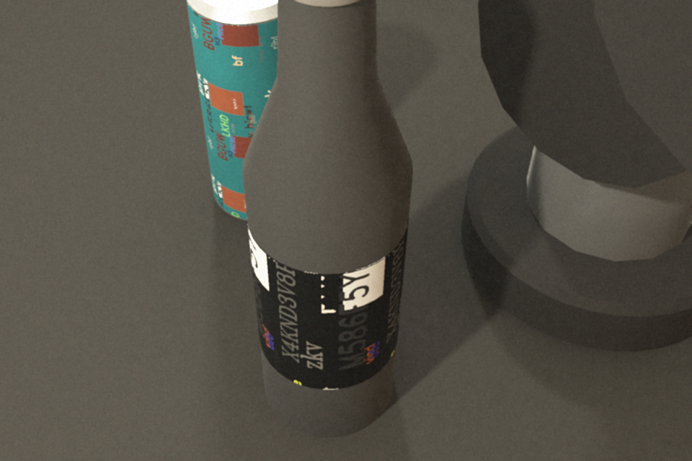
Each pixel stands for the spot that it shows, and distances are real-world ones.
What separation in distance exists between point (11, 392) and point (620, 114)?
293mm

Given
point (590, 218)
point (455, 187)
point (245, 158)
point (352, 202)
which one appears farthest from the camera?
point (455, 187)

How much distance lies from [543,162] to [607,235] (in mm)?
45

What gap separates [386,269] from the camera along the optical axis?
0.324 m

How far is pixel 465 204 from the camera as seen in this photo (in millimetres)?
461

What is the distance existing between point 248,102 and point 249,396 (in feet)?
0.447

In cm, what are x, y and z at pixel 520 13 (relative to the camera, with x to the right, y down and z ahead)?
(6.8, -8.5, 35.0)

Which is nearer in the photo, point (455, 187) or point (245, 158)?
point (245, 158)

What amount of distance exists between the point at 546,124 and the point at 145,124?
262 millimetres

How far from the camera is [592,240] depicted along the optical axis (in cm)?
41.8

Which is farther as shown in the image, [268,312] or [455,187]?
[455,187]

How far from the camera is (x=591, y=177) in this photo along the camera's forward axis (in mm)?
368

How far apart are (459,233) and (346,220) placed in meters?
0.196

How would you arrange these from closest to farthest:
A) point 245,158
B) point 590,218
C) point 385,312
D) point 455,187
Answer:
point 245,158
point 385,312
point 590,218
point 455,187

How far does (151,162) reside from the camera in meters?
0.514

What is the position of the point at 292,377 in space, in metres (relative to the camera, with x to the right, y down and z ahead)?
(-0.022, 0.060, 0.368)

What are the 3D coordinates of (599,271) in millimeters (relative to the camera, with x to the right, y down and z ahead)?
(118, 19, 418)

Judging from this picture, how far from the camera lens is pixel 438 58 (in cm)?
58.2

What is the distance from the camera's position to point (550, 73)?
355 millimetres

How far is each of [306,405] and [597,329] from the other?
141 millimetres

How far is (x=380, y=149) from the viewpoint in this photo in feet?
0.953

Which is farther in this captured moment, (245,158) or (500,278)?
(500,278)

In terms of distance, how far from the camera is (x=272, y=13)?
0.388m
